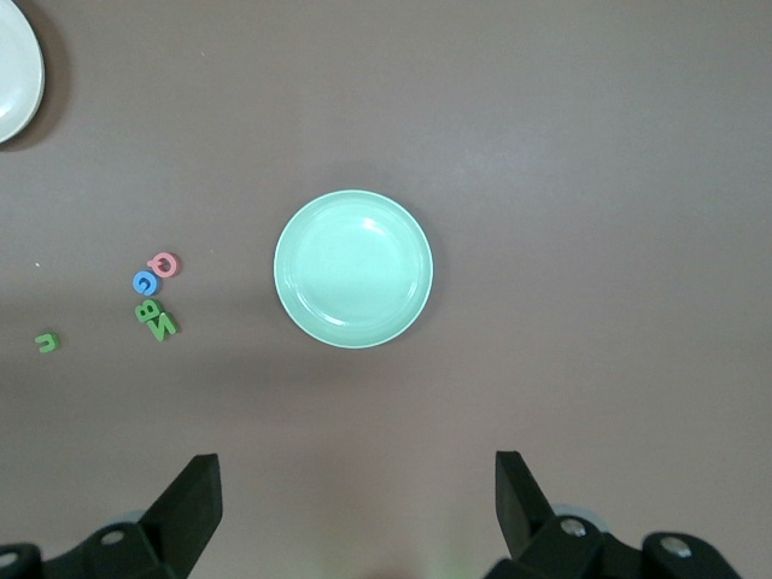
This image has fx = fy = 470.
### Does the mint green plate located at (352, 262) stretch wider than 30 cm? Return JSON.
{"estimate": false}

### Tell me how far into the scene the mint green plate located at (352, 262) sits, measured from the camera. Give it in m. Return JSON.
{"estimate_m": 0.602}

